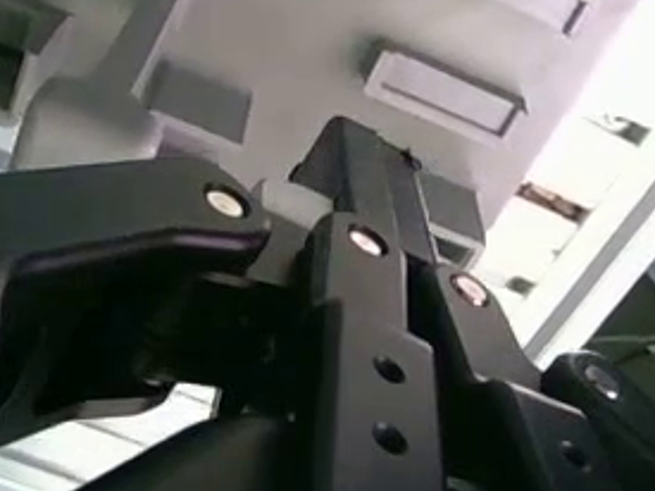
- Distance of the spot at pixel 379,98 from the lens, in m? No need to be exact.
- 0.33 meters from the camera.
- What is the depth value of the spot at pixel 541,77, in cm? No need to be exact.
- Depth: 34 centimeters.
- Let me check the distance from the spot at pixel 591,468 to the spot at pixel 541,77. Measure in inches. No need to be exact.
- I'd say 10 inches.
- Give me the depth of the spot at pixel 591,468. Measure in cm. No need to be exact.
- About 10 centimeters from the camera.
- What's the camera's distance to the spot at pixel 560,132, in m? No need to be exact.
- The spot at pixel 560,132 sits about 0.36 meters away.
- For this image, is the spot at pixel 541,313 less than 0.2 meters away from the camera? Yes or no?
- No.
